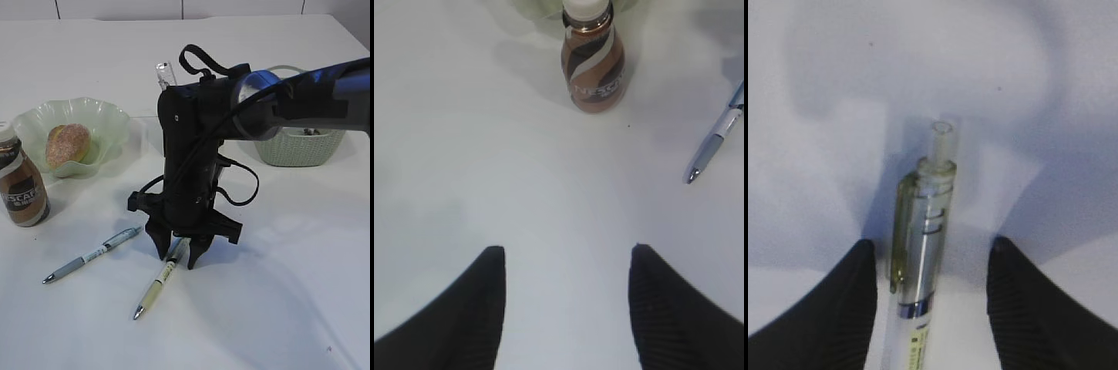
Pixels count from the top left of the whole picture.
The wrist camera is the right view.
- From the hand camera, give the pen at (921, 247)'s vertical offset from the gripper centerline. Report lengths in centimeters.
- Up by 0.7 centimetres
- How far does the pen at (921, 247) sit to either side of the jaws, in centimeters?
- Left by 0.3 centimetres
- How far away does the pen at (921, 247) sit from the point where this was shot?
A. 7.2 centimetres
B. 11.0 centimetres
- B
